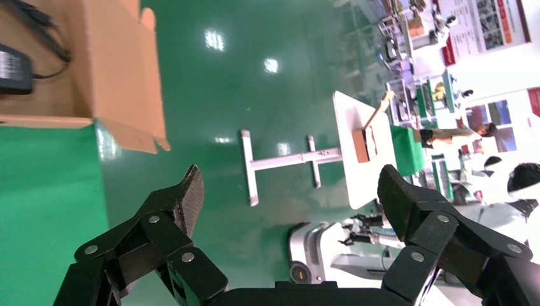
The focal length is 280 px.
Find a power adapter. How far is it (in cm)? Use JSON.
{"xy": [13, 67], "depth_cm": 31.9}
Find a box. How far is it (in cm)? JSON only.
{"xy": [115, 70], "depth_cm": 42.3}
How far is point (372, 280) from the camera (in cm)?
175.1
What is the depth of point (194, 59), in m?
1.555
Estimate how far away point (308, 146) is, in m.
2.535
